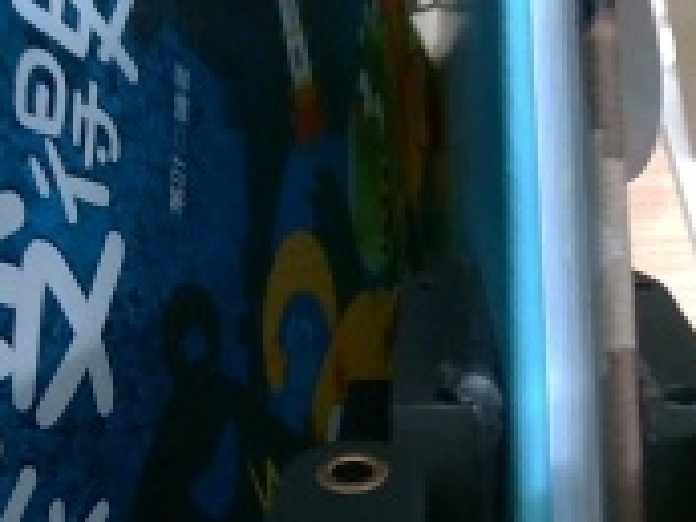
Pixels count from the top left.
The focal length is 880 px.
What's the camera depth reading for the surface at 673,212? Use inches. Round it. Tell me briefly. I'd say 13 in.
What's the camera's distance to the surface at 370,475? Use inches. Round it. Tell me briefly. It's roughly 3 in from the lens.
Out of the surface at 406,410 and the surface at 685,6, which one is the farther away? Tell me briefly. My answer is the surface at 685,6.
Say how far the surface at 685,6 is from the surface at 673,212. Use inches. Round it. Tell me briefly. I get 3 in.
